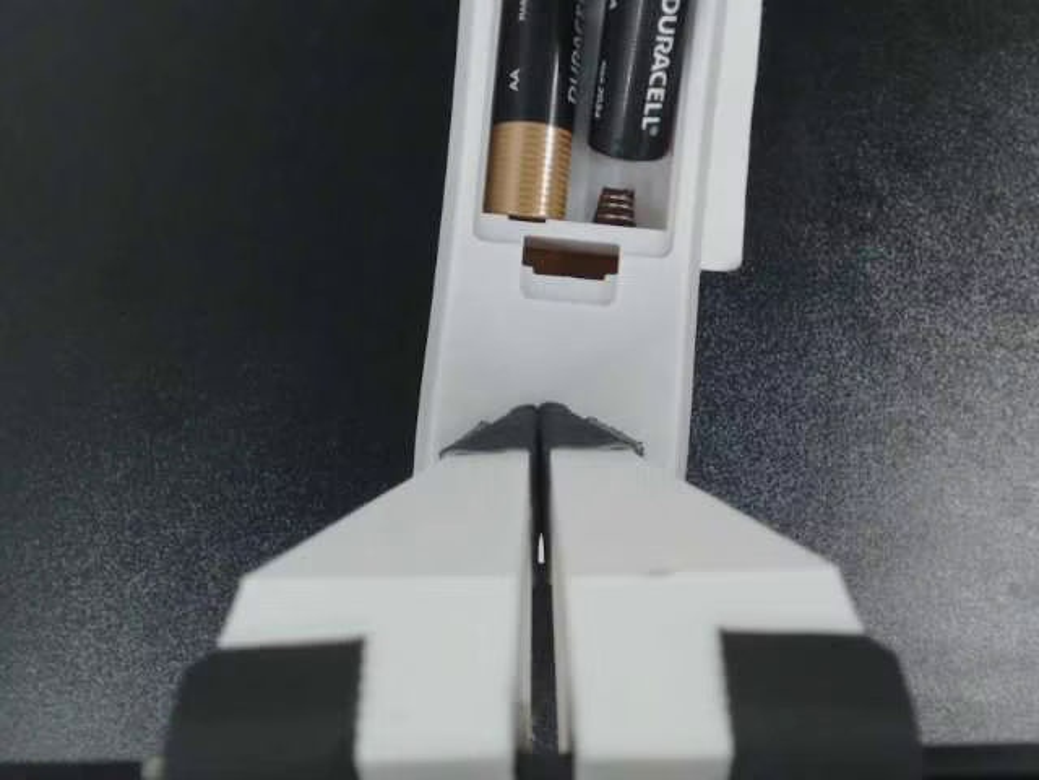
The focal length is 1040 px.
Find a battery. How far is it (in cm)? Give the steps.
Location: (643, 31)
Edges: (596, 73), (680, 82)
Size in pixels = √((680 - 596)² + (82 - 73)²) = 84 px
Real size ≈ 1.4 cm
Distance from the camera = focal length · real size / size in pixels = 1040 · 1.4 / 84 = 17.3 cm
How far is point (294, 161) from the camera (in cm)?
18.8
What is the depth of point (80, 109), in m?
0.187
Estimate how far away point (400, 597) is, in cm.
6.4
